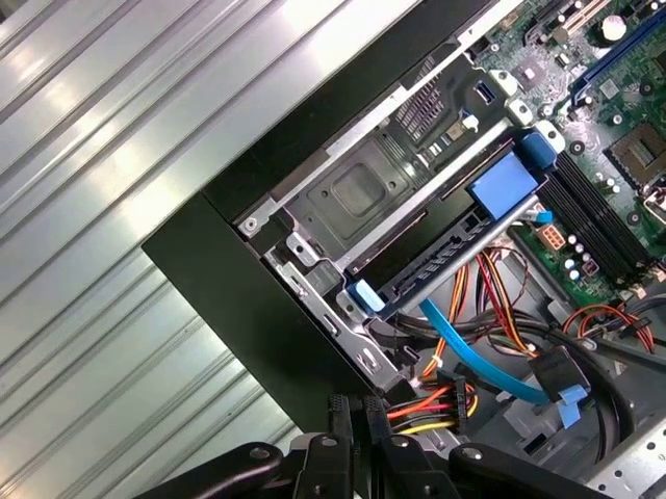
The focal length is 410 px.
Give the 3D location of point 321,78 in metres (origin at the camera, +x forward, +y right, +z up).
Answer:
(0.347, -0.010, 0.149)

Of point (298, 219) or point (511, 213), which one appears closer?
point (511, 213)

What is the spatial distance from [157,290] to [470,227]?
0.268 metres

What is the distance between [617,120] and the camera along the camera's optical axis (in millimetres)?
328

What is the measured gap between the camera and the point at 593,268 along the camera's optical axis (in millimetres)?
329

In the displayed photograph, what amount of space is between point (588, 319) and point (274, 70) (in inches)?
13.23

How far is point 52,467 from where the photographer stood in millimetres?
351

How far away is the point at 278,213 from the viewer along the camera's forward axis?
0.181 metres

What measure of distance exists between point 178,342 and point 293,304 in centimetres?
21.6

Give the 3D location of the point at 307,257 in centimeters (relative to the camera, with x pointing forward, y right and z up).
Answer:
(19.0, -1.2, -0.1)

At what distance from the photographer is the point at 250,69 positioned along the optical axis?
34.6 centimetres

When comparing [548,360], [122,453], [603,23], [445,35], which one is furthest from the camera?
[122,453]

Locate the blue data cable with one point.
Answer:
(470,353)

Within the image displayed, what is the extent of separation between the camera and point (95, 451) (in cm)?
35.1

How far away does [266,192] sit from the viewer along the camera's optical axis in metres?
0.176

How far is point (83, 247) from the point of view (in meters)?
0.348

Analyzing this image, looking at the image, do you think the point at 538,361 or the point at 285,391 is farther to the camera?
the point at 285,391

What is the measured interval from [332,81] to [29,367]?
35.7 centimetres
